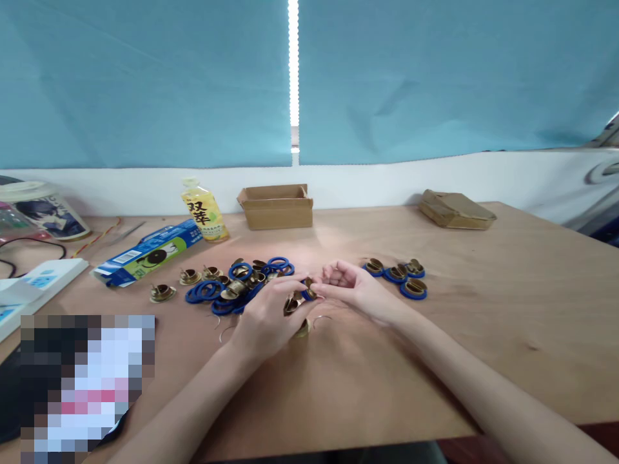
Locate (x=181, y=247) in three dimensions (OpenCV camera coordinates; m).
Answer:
(-0.304, 0.049, 0.472)

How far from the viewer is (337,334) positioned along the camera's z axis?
30.1 centimetres

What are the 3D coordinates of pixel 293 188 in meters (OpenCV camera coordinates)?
(-0.047, -0.160, 0.563)

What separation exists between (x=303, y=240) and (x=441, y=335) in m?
0.350

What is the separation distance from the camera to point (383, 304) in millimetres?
251

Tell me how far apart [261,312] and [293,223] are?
35.8cm

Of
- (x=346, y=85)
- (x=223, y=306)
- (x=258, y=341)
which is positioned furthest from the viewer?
(x=346, y=85)

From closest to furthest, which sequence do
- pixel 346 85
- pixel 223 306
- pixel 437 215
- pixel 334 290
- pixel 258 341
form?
1. pixel 258 341
2. pixel 334 290
3. pixel 223 306
4. pixel 346 85
5. pixel 437 215

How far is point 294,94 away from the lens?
18.25 inches

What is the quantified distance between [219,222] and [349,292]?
365mm

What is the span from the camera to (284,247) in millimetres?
490

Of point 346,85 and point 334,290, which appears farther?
point 346,85

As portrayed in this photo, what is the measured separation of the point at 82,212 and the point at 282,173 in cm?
66.0

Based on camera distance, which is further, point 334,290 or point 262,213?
point 262,213

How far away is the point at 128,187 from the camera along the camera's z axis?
24.02 inches

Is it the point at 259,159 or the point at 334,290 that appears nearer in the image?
the point at 334,290

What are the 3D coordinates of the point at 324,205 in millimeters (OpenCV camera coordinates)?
(53, -127, 731)

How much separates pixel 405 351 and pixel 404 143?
629mm

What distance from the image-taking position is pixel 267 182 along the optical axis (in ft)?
2.118

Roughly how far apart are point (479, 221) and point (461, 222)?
0.139 ft

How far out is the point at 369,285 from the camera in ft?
0.864

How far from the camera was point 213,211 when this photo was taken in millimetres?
443

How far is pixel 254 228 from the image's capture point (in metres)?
0.557
